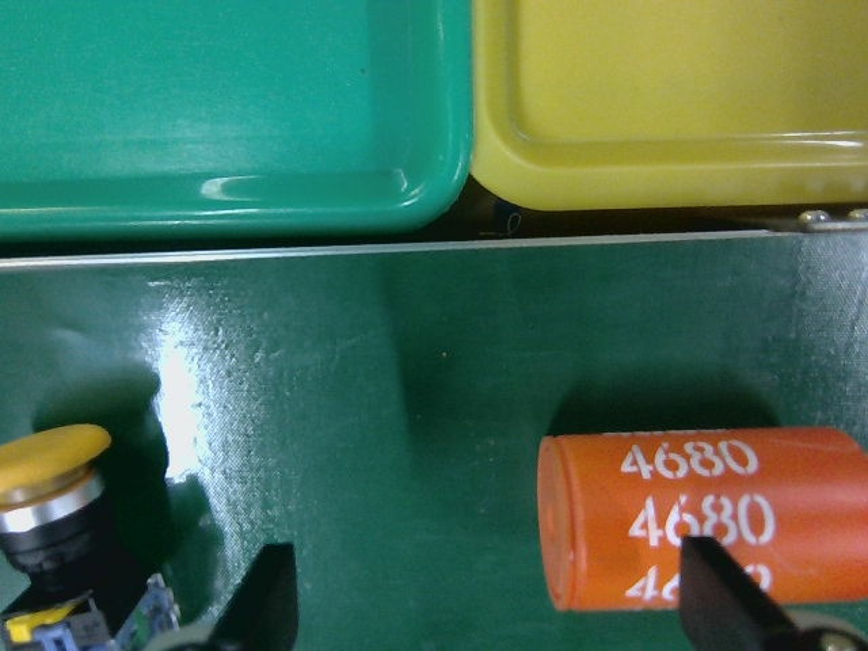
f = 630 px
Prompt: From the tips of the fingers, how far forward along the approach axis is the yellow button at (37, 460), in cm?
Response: 1.1 cm

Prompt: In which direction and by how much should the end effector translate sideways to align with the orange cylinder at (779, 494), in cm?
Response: Right 7.5 cm

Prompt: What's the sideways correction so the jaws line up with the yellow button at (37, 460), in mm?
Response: Left 120 mm

